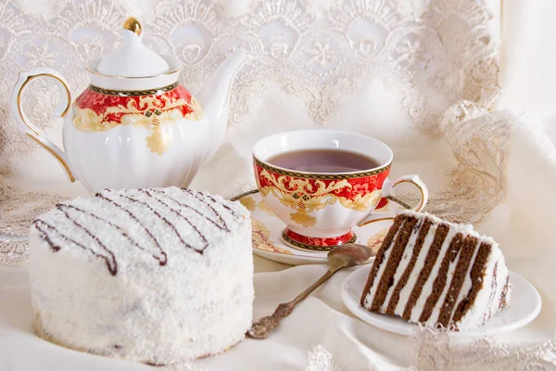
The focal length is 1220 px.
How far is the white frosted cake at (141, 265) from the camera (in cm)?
80.5
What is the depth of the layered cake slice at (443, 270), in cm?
85.2
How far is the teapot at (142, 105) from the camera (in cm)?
96.9
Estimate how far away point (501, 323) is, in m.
0.852
